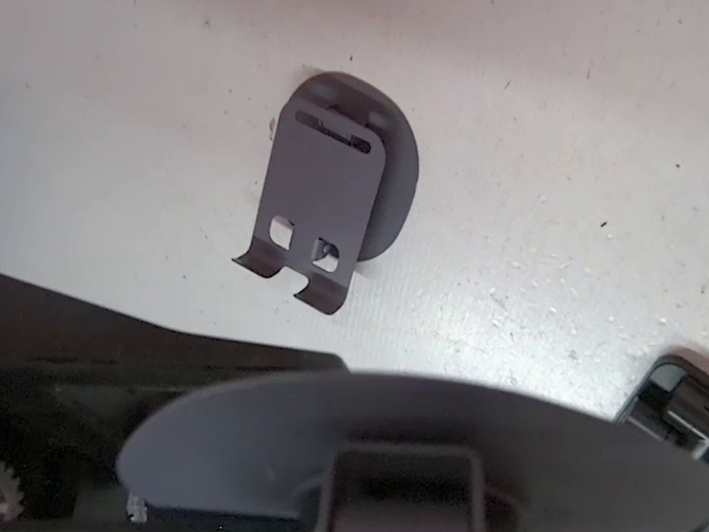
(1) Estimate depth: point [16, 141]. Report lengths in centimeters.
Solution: 48.1 centimeters.
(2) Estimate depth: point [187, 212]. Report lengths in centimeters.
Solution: 40.7 centimeters.
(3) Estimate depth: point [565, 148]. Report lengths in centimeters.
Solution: 27.7 centimeters.
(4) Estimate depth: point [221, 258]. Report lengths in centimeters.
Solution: 40.0 centimeters.
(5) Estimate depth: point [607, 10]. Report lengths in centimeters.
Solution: 25.6 centimeters.
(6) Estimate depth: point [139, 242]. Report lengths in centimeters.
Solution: 43.4 centimeters.
